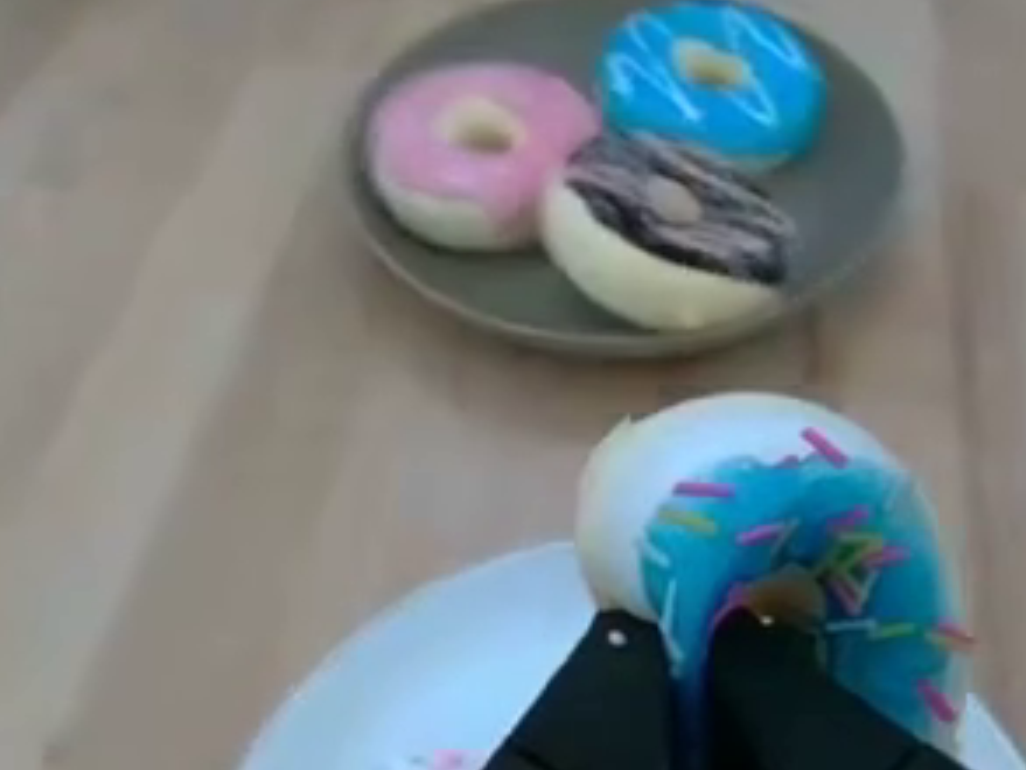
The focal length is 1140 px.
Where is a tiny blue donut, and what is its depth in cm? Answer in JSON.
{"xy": [712, 82], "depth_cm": 41.1}
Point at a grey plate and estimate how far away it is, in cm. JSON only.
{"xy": [502, 288], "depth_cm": 37.3}
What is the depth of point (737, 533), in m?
0.106
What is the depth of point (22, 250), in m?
0.410
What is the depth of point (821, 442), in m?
0.109
